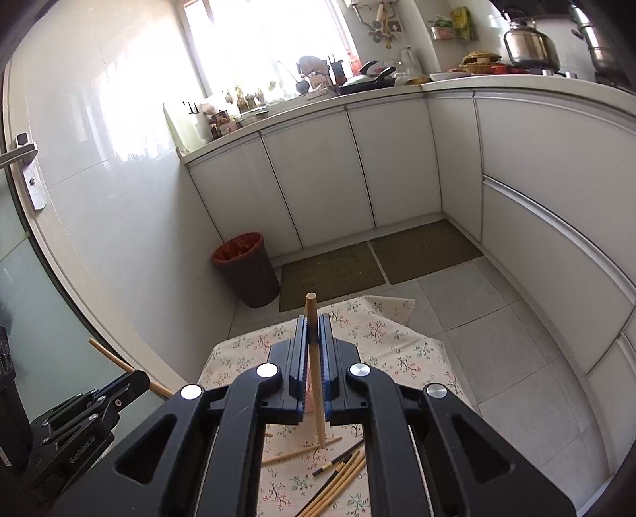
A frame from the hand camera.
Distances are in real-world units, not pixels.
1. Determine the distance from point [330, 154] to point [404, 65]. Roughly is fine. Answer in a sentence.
I'd say 0.86 m.
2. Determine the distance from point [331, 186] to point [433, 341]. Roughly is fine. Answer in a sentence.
I'd say 0.87 m.
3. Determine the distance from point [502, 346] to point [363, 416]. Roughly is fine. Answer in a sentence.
I'd say 0.84 m.
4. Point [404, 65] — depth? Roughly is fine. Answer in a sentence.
I'd say 1.06 m.
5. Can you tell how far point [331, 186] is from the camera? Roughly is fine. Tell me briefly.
Roughly 1.14 m from the viewpoint.
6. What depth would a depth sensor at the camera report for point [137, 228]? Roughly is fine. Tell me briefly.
Close to 0.66 m.
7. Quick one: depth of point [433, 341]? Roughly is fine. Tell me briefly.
0.47 m.
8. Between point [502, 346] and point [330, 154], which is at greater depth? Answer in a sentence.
The farther one is point [330, 154].
